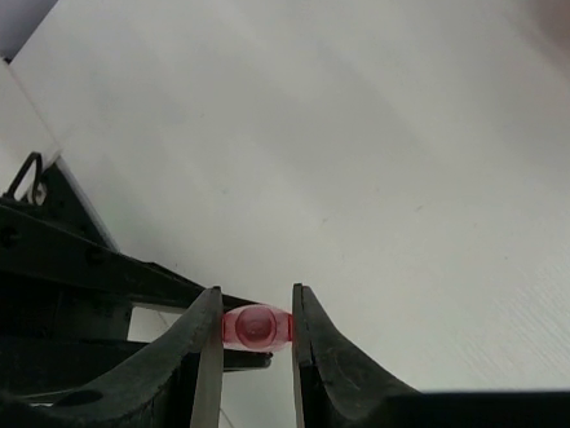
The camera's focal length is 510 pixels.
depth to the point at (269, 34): 49.1 cm
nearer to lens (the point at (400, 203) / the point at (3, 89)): the point at (400, 203)
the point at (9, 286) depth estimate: 18.2 cm
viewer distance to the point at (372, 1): 45.3 cm
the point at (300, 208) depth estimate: 46.0 cm
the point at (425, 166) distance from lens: 42.0 cm
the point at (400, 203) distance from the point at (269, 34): 20.7 cm
